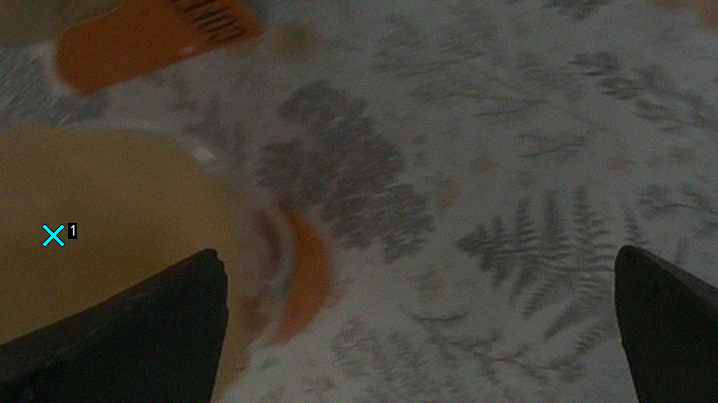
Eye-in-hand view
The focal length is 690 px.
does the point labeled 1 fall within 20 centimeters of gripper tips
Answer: Yes
